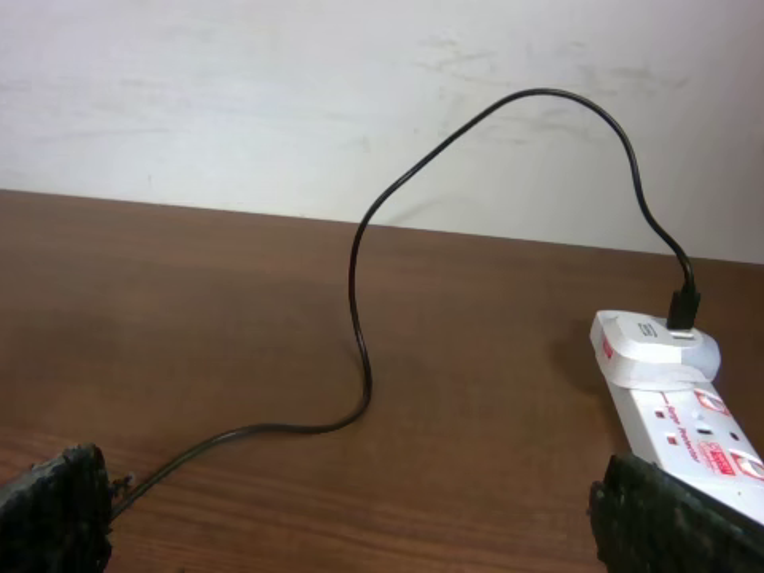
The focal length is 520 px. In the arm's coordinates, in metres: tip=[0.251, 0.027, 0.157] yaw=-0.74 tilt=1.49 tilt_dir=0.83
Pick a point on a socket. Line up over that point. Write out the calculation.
Socket: at (689, 422)
Spot straight below the gripper: below the picture
Offset right in the picture: about 0.210 m
Offset up in the picture: about 0.171 m
Picture right, in the arm's axes = (cos(yaw), sin(yaw)) = (cos(-0.74), sin(-0.74)) = (0.738, -0.674)
Picture up, in the arm's axes = (-sin(yaw), cos(yaw)) = (0.674, 0.738)
Move = offset right * picture right + offset up * picture up = 0.210 * (0.738, -0.674) + 0.171 * (0.674, 0.738) = (0.270, -0.015) m
Target = tip + move = (0.251, 0.027) + (0.270, -0.015) = (0.521, 0.012) m
Length of the move = sqrt(0.270^2 + (-0.015)^2) = 0.270 m
Already lined up (within 0.02 m)? 0.270 >= 0.02, so no
